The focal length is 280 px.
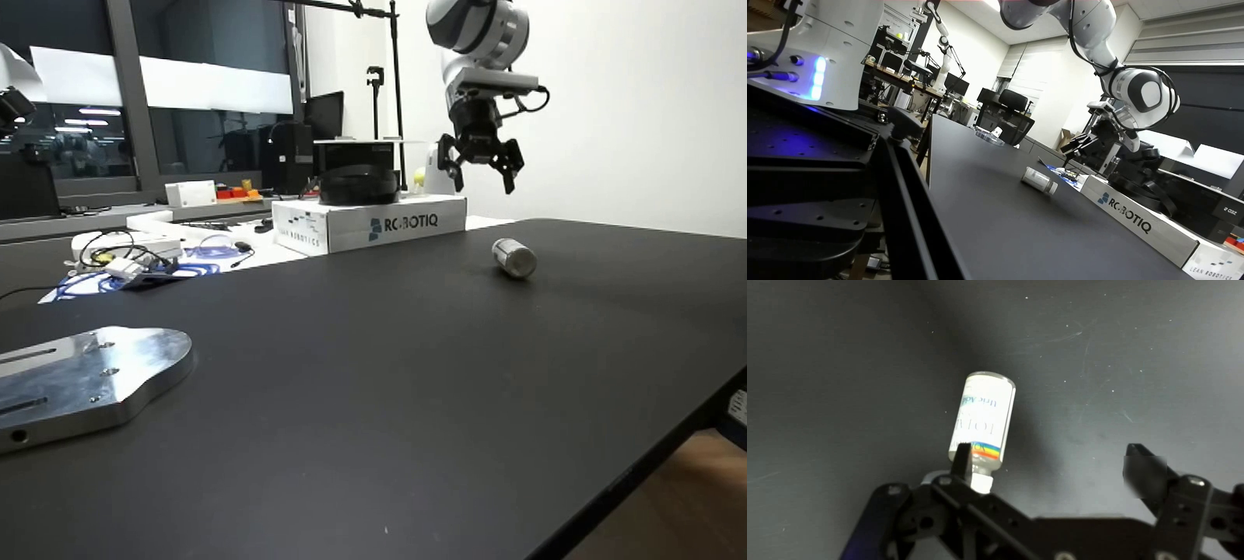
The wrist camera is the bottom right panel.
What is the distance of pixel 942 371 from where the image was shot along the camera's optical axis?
30.8 cm

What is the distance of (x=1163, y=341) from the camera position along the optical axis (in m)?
0.348

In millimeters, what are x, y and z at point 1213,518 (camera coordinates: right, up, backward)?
(86, -39, -113)

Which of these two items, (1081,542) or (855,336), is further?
(855,336)

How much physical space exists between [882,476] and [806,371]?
135 mm

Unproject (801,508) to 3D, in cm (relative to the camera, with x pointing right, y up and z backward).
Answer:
(-18.0, -8.0, -26.2)

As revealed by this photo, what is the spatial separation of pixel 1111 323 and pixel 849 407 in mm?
312

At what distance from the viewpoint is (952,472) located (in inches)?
4.87

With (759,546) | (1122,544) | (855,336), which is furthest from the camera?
(855,336)

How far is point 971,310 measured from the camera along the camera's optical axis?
330 mm

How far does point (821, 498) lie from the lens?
10.44 inches

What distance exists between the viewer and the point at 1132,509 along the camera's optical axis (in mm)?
293

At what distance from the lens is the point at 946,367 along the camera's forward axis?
309mm

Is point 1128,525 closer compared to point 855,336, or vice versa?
point 1128,525

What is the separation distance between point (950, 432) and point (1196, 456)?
27.1cm

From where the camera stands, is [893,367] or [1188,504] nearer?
[1188,504]

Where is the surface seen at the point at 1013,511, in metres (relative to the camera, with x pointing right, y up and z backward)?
(0.005, -0.028, -0.090)

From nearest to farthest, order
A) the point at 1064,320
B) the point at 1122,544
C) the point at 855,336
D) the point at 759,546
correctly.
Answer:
the point at 1122,544 < the point at 759,546 < the point at 855,336 < the point at 1064,320

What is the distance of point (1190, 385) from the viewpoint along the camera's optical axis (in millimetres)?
337

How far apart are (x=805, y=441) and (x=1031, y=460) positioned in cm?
22.3

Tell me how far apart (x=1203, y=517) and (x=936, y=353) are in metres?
0.279

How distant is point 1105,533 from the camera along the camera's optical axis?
0.290 feet

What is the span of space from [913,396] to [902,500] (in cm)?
21.0
